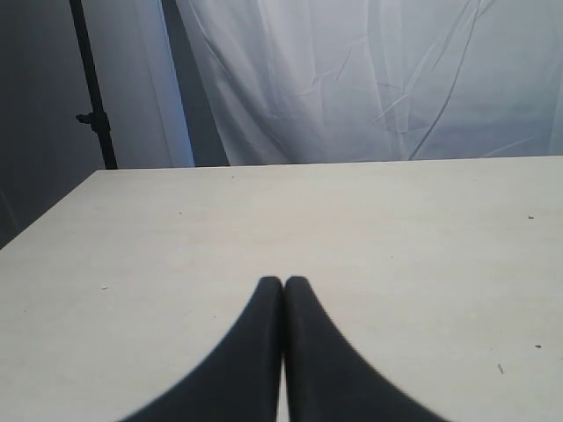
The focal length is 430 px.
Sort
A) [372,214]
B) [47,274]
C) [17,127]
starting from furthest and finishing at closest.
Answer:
[17,127] > [372,214] > [47,274]

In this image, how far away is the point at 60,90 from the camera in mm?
926

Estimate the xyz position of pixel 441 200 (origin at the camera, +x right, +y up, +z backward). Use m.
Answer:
(0.209, -0.012, -0.565)

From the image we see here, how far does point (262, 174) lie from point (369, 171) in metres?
0.166

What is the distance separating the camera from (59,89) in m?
0.926

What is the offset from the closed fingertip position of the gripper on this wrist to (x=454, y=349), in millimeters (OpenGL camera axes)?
(138, -95, -231)

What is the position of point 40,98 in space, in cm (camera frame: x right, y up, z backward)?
(-51.8, 20.2, -94.5)

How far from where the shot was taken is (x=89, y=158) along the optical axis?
0.996 m

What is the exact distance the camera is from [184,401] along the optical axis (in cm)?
6.2

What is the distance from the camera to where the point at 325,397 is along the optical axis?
65mm

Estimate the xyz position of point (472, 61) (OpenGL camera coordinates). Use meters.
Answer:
(0.324, 0.220, -0.736)

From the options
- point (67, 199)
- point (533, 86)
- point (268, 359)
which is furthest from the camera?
point (533, 86)

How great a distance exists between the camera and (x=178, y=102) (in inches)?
39.51

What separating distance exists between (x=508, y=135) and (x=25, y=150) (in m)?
1.030

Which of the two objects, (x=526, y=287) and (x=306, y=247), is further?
(x=306, y=247)

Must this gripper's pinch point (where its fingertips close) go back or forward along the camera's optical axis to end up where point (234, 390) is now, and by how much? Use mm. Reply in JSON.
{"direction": "back", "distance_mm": 54}

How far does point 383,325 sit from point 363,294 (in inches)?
1.69

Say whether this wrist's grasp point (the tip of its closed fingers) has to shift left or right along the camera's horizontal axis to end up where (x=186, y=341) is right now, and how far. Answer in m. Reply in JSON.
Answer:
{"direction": "left", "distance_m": 0.082}

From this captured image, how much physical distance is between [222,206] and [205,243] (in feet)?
0.299

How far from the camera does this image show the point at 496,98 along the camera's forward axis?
2.491ft

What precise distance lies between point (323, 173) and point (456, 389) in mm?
395

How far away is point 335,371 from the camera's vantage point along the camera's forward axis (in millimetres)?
73

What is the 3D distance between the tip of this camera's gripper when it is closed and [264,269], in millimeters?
345

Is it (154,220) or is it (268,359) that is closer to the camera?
(268,359)

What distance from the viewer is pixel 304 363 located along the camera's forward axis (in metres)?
0.075

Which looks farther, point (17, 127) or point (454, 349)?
point (17, 127)

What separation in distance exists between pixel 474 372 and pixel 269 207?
319mm
